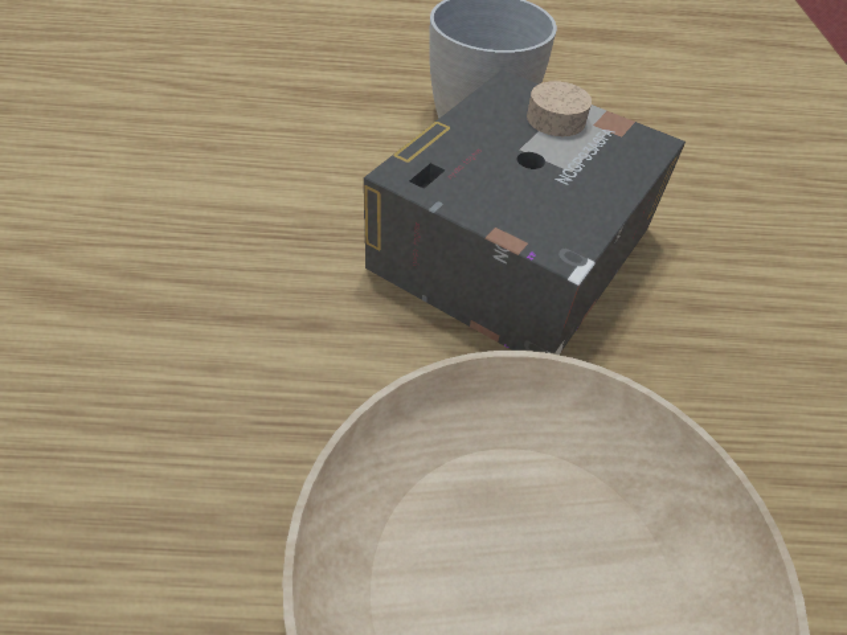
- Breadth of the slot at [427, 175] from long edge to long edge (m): 0.008
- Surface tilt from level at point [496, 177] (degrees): 0
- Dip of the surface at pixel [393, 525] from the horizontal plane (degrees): 1
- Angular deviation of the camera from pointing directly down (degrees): 40
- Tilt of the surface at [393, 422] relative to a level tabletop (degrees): 58
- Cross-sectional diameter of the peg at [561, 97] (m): 0.028
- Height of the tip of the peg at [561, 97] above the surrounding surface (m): 0.011
